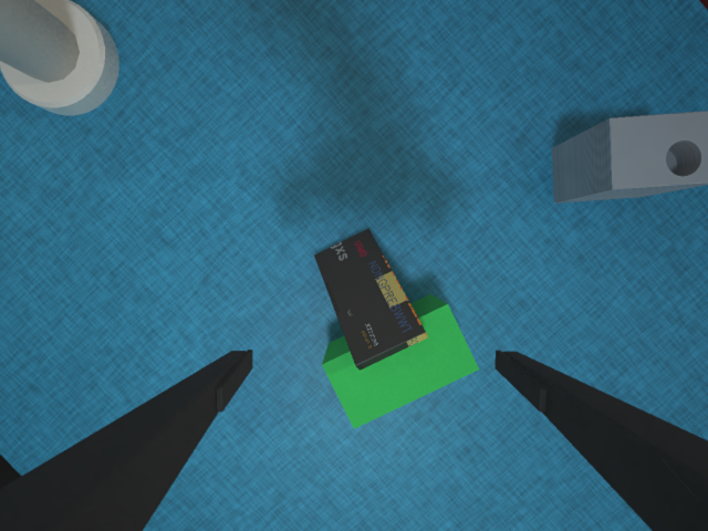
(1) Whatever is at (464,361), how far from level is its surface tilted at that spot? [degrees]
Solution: approximately 0 deg
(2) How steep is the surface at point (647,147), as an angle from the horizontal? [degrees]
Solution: approximately 0 deg
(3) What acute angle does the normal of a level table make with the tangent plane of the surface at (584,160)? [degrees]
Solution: approximately 0 deg
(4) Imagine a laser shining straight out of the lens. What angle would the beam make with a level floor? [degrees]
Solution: approximately 87 deg
